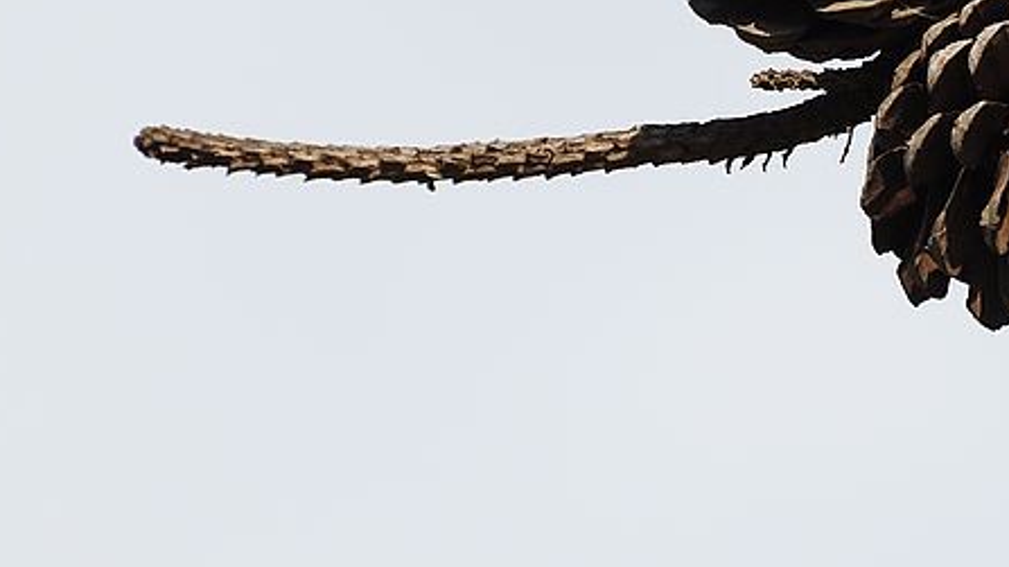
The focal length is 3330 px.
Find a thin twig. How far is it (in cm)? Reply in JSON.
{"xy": [529, 150], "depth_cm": 47.1}
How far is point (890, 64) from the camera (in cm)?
50.7
